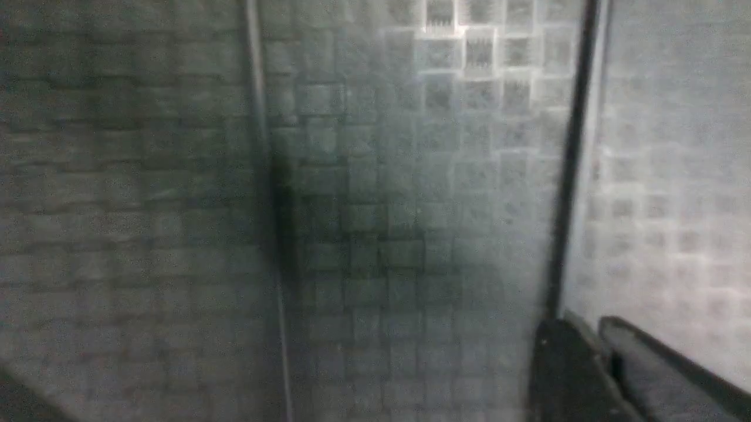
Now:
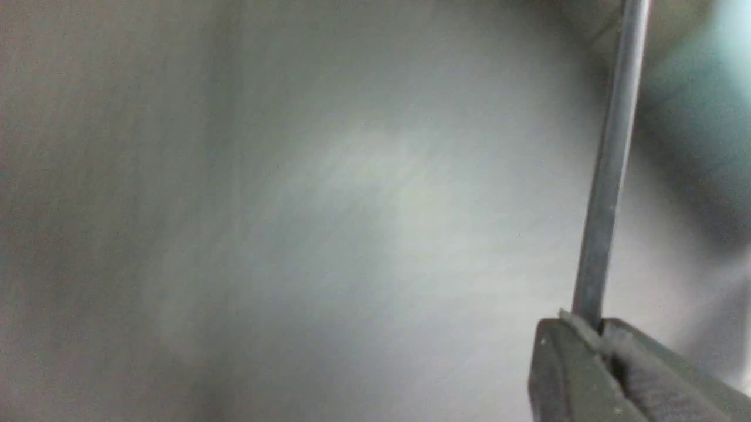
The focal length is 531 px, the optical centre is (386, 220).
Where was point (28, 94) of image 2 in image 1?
out of view
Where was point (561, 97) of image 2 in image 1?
out of view
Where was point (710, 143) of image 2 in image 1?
out of view
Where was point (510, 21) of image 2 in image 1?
out of view
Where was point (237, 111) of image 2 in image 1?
out of view
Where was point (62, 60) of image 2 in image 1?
out of view
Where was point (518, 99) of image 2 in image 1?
out of view
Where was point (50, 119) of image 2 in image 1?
out of view
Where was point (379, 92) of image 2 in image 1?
out of view
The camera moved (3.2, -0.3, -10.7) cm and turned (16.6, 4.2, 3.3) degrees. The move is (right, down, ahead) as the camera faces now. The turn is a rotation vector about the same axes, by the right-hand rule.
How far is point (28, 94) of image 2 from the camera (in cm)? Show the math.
In image 1: out of view, so can't triangulate
Estimated depth ≈ 24.0 cm
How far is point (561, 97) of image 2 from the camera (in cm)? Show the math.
In image 1: out of view, so can't triangulate
Estimated depth ≈ 27.5 cm
